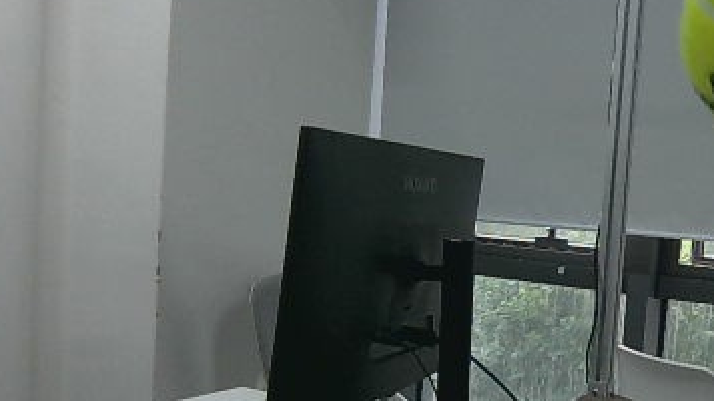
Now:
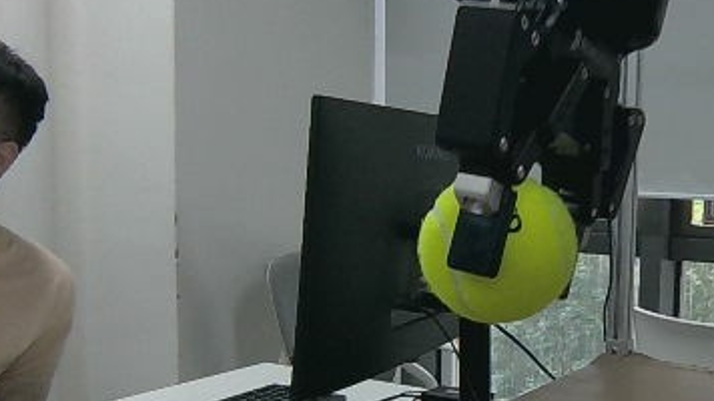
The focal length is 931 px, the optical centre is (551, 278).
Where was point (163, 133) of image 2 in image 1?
[152, 150]
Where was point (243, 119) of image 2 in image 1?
[234, 139]
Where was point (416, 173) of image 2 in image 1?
[404, 205]
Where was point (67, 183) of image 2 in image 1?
[52, 195]
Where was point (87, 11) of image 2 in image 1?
[83, 24]
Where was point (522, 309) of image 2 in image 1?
moved
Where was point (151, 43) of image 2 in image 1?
[145, 59]
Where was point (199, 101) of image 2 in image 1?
[191, 119]
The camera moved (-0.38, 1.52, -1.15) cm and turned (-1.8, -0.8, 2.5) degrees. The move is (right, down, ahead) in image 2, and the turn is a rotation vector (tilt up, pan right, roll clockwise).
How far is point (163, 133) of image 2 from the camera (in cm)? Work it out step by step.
In image 1: (152, 150)
Lens distortion: small
Without the rotation = (152, 150) rotated by (1.8, 0.8, -2.5) degrees = (160, 138)
Shift in y = 138 − 133 = 5 px, too small to triangulate
Depth ≈ 217.4 cm
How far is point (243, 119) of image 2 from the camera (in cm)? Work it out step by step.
In image 1: (234, 139)
Lens distortion: small
Without the rotation = (234, 139) rotated by (1.8, 0.8, -2.5) degrees = (241, 123)
Shift in y = 123 − 119 = 4 px, too small to triangulate
Depth ≈ 235.8 cm
